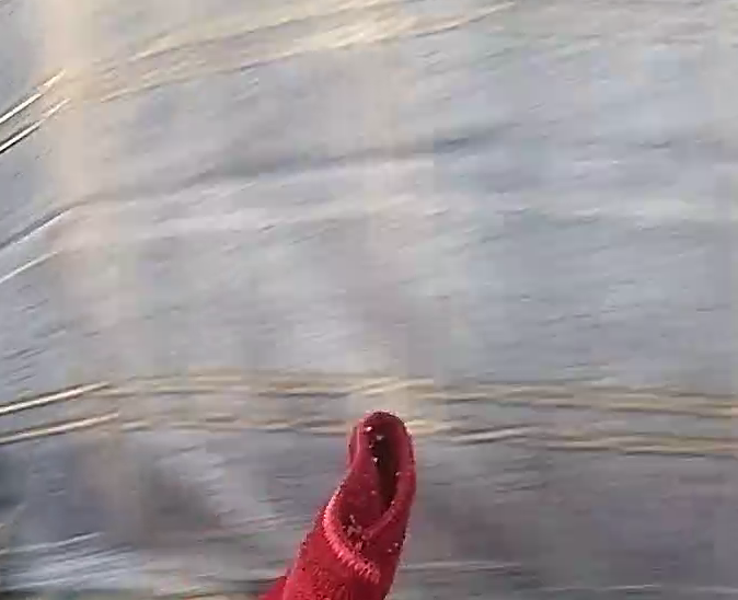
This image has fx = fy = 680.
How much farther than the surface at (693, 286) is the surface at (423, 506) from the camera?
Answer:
35 millimetres
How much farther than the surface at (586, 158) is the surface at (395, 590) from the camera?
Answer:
44 millimetres
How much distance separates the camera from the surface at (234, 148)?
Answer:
273 millimetres
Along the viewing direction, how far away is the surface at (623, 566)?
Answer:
247 millimetres
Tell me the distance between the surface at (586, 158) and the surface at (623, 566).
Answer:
159 millimetres
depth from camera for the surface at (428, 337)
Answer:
251 millimetres
